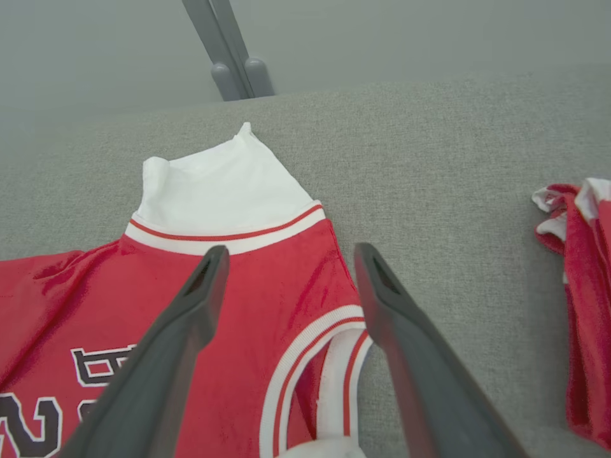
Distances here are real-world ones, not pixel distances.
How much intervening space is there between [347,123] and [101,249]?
234 mm

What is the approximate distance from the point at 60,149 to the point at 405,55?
53.0cm

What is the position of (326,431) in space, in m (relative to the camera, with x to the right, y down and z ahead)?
(0.011, 0.112, 0.173)

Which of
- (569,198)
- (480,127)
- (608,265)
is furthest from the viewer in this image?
(480,127)

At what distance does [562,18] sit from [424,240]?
0.49 m

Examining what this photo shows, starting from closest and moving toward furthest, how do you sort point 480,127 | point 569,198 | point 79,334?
point 569,198, point 79,334, point 480,127

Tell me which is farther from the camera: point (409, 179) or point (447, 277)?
point (409, 179)

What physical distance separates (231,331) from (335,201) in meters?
0.12

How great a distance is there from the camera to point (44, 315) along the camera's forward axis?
0.22 metres

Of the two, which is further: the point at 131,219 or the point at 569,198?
the point at 131,219

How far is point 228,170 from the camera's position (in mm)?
263

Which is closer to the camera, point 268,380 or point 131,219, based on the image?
point 268,380

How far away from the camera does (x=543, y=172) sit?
230 mm

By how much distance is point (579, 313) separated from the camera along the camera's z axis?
0.15m

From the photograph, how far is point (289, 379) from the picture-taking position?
182 mm

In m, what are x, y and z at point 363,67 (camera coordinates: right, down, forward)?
(0.101, -0.286, 0.560)

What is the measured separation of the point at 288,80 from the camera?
596 millimetres

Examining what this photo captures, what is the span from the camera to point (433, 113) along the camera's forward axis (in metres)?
0.27

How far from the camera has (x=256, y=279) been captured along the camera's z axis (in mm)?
213

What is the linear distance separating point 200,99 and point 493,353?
26.21 inches

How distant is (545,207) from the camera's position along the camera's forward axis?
20.7 centimetres

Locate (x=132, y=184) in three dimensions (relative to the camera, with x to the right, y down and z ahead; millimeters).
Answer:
(-162, -42, 282)

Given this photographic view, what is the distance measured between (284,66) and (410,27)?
8.49 inches
